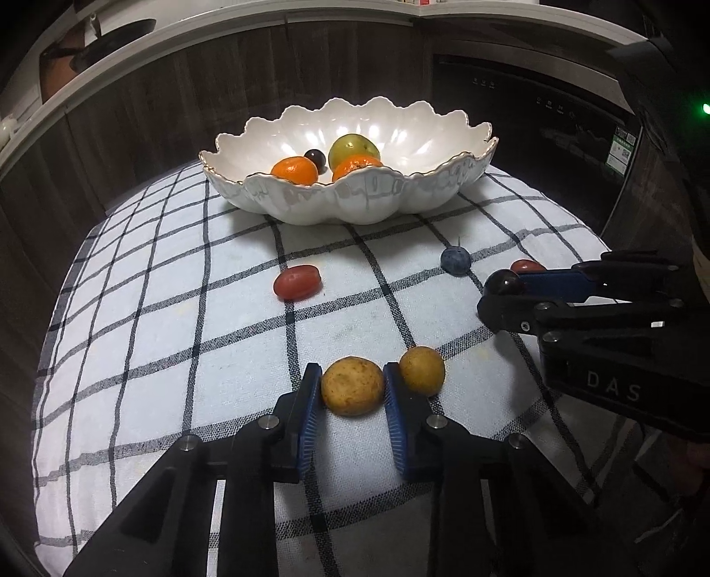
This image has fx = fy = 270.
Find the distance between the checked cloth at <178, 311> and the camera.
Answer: roughly 16.3 cm
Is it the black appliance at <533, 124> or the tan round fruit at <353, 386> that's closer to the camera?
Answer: the tan round fruit
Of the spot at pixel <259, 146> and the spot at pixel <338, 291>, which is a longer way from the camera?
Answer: the spot at pixel <259, 146>
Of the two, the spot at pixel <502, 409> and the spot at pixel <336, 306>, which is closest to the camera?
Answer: the spot at pixel <502, 409>
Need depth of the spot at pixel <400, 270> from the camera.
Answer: roughly 17.5 cm
